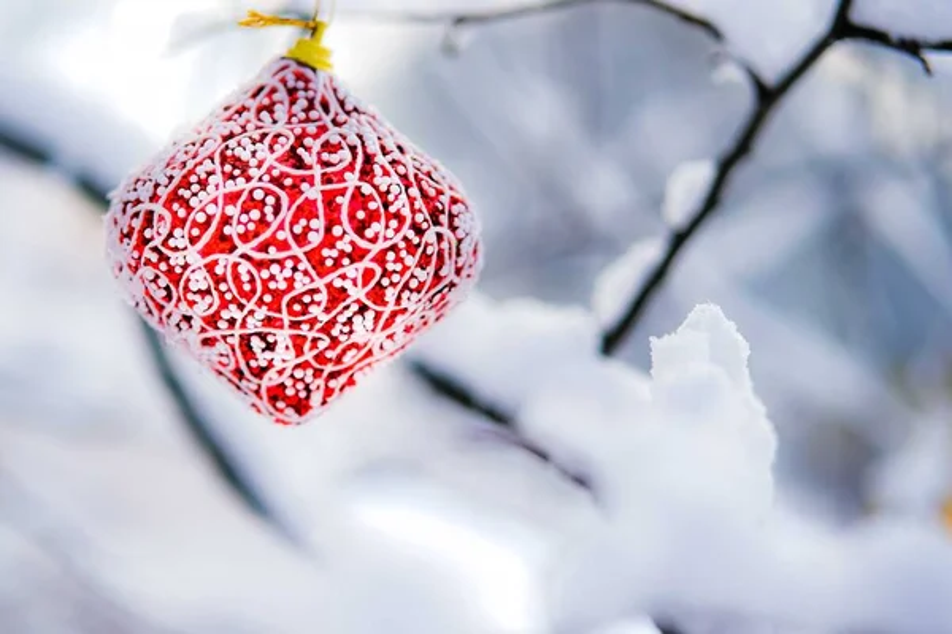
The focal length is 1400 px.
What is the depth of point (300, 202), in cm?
28.3
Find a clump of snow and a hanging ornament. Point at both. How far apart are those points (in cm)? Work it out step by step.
Clump of snow: pixel (624, 279), depth ≈ 36.0 cm
Hanging ornament: pixel (294, 238), depth ≈ 28.5 cm
Gap across the image ≈ 7.5 cm
Depth gap = 36.0 − 28.5 = 7.5 cm
Straight-line distance = √(gap across the image² + depth gap²) = √(7.5² + 7.5²) = 10.6 cm
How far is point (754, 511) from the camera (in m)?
0.29
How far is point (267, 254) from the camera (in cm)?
28.6
